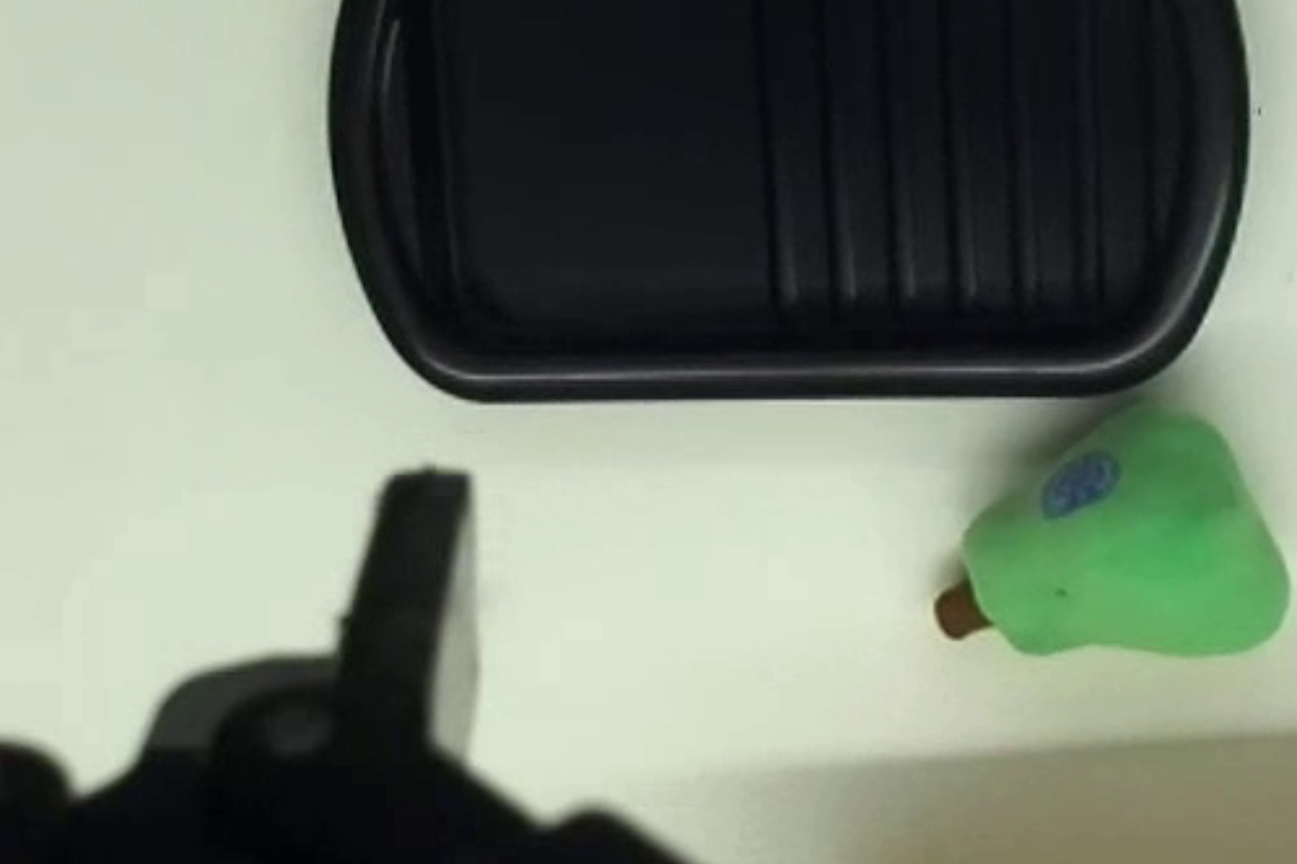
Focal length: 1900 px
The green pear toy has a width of 0.08 m.
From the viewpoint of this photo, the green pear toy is 0.50 m away.
